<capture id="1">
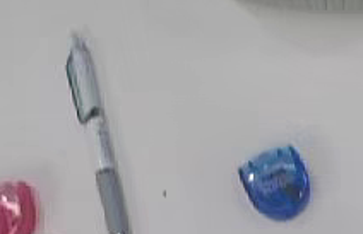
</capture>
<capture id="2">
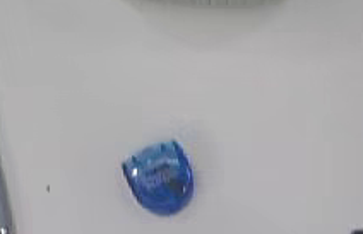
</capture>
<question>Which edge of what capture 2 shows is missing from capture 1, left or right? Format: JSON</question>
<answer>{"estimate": "right"}</answer>
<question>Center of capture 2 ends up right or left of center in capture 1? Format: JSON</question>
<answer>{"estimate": "right"}</answer>
